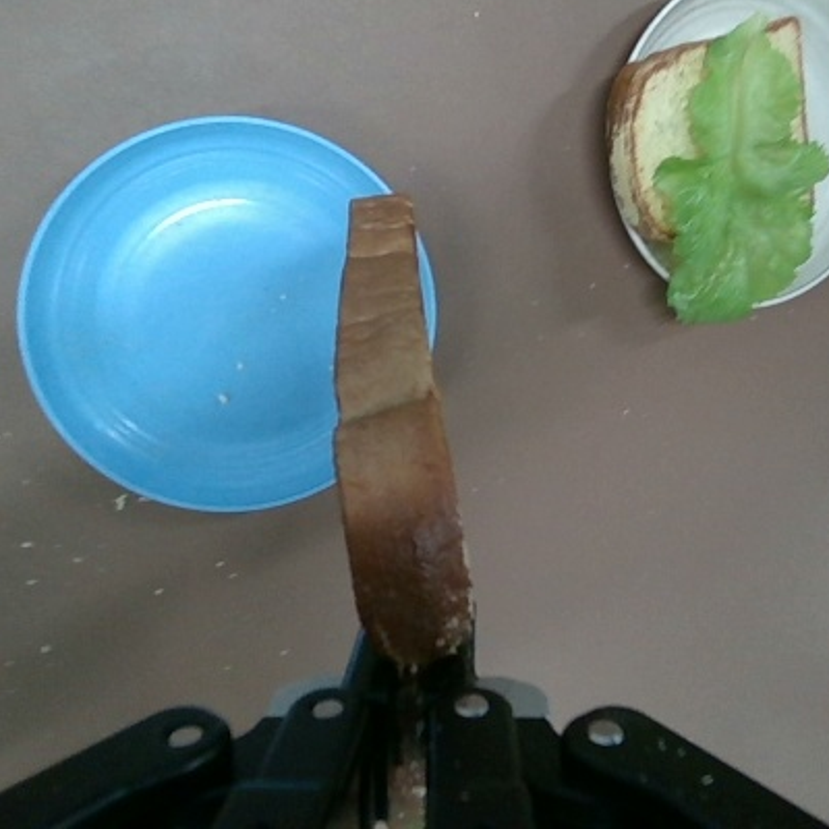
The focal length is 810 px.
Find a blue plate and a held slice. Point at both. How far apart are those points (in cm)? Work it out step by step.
Blue plate: at (173, 311), depth ≈ 40.2 cm
Held slice: at (396, 456), depth ≈ 11.4 cm
Gap across the image ≈ 14.2 cm
Depth gap = 40.2 − 11.4 = 28.8 cm
Total distance = √(gap across the image² + depth gap²) = √(14.2² + 28.8²) = 32.1 cm
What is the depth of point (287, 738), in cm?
10.9
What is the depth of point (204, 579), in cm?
44.3
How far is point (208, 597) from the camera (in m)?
0.446
